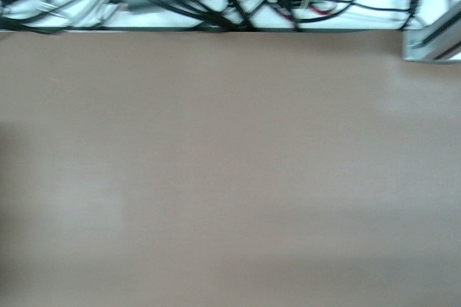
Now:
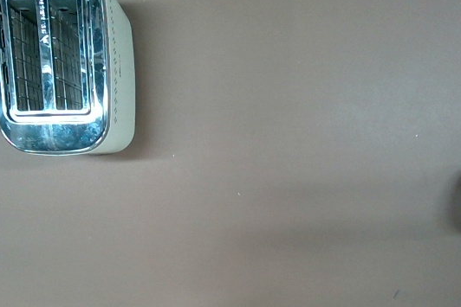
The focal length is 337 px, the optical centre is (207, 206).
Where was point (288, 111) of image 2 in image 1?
[175, 268]
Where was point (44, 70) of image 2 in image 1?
out of view
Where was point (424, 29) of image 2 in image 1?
[352, 175]
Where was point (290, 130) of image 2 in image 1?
[177, 293]
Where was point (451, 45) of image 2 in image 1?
[388, 196]
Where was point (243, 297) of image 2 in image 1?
out of view
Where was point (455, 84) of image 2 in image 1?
[397, 245]
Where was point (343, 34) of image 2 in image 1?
[248, 174]
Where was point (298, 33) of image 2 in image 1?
[189, 170]
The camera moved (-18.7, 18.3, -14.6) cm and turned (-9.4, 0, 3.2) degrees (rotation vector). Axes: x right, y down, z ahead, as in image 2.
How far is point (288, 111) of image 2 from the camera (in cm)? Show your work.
Same point in image 1: (175, 268)
Lens distortion: small
Corrected for the turn = (175, 268) rotated by (9.4, 0, -3.2) degrees = (177, 214)
Shift in x = 177 - 288 = -111 px
Pixels from centre = 177 - 207 = -30 px
Depth = (focal length * move right - pixels from centre * move ahead) / shift = (337 * (-18.7) - (-30) * (-14.6)) / (-111) = (-6301.9 - 438) / (-111) = -6739.9 / (-111) = 60.7 cm
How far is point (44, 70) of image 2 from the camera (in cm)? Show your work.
Same point in image 1: out of view, so can't triangulate
Depth by eye: about 43.1 cm
